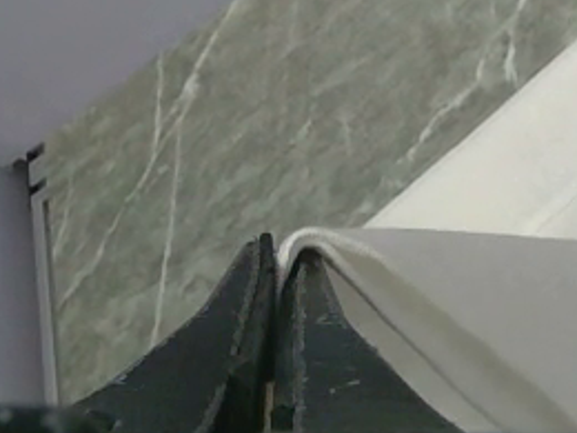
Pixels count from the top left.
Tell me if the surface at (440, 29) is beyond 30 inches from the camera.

nope

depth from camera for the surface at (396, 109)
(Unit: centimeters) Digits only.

45

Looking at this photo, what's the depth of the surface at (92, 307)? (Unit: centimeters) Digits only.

54

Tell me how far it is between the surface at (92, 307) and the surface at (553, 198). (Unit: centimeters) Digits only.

29

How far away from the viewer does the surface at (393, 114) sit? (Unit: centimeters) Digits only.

45

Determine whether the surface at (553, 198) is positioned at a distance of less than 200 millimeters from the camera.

nope

